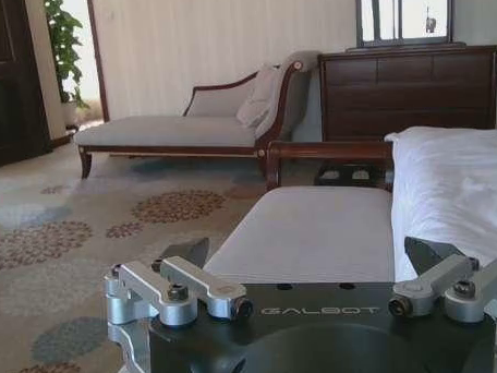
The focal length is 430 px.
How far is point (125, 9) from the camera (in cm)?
381.2
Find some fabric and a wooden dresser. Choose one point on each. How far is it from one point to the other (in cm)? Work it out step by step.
Fabric: at (149, 131), depth ≈ 321.3 cm
Wooden dresser: at (377, 92), depth ≈ 298.1 cm
Offset across the image ≈ 167.3 cm
Depth offset = 321.3 - 298.1 = 23.2 cm
Distance = √(offset across the image² + depth offset²) = √(167.3² + 23.2²) = 168.9 cm
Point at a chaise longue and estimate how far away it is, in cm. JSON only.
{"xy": [208, 130], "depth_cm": 310.1}
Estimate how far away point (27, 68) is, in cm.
416.6
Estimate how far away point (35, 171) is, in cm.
375.1
